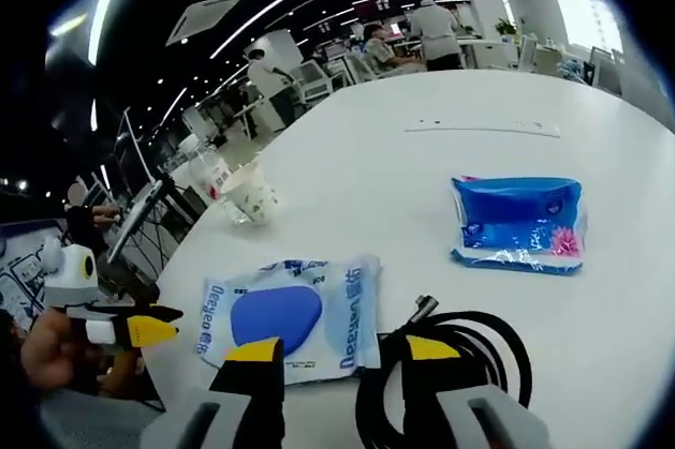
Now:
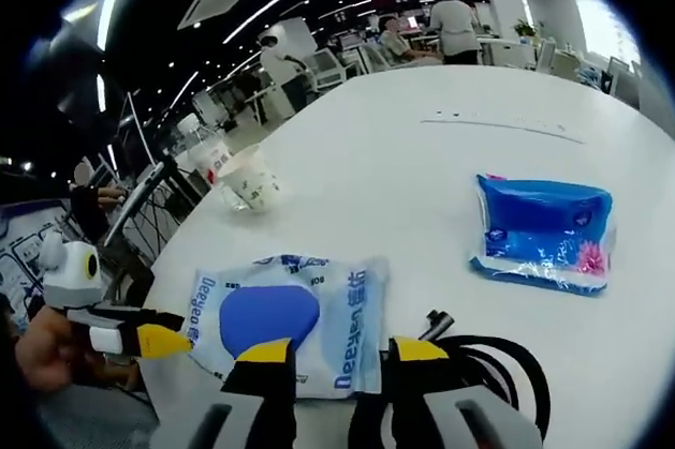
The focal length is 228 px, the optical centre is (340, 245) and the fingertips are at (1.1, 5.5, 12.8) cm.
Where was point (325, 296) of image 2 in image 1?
[327, 292]
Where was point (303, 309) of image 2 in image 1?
[307, 305]
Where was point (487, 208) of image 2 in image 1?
[463, 206]
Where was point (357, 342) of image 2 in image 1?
[356, 328]
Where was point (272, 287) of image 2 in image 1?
[278, 289]
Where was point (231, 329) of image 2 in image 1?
[242, 330]
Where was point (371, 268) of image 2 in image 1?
[365, 265]
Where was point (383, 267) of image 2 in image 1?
[375, 264]
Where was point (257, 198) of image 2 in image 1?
[257, 211]
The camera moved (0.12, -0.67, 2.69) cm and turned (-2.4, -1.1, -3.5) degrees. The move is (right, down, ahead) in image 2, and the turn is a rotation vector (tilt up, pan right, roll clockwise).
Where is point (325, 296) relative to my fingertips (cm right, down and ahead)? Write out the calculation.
Same point in image 1: (327, 292)
Lens distortion: small
Without the rotation = (327, 292) rotated by (2.4, 1.1, 3.5) degrees = (329, 281)
Shift in y = 281 - 296 = -15 px
Pixels from centre = 281 - 245 = 36 px
Depth = (focal length * move down - pixels from centre * move ahead) / shift = (228 * (-0.67) - 36 * 2.69) / (-15) = (-152.76 - 96.84) / (-15) = -249.6 / (-15) = 16.6 cm
Right of the camera = (x - centre x) * depth / focal length = (325 - 340) * 16.6 / 228 = -1.1 cm
Down from the camera = (y - centre y) * depth / focal length = (296 - 245) * 16.6 / 228 = 3.7 cm
From the fingertips = (right, down, depth) - fingertips = (-1.1, 3.7, 16.6) - (1.1, 5.5, 12.8) = (-2.2, -1.8, 3.8) cm
Between the fingers? no
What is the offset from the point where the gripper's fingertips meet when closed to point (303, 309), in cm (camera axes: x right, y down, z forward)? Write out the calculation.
Same point in image 1: (307, 305)
Lens distortion: small
Without the rotation = (307, 305) rotated by (2.4, 1.1, 3.5) degrees = (308, 293)
Shift in y = 293 - 309 = -16 px
Pixels from centre = 293 - 245 = 48 px
Depth = (focal length * move down - pixels from centre * move ahead) / shift = (228 * (-0.67) - 48 * 2.69) / (-16) = (-152.76 - 129.12) / (-16) = -281.88 / (-16) = 17.6 cm
Right of the camera ≈ -3.0 cm
Down from the camera ≈ 5.1 cm
From the fingertips = (right, down, depth) - fingertips = (-3.0, 5.1, 17.6) - (1.1, 5.5, 12.8) = (-4.1, -0.4, 4.8) cm
Between the fingers? no
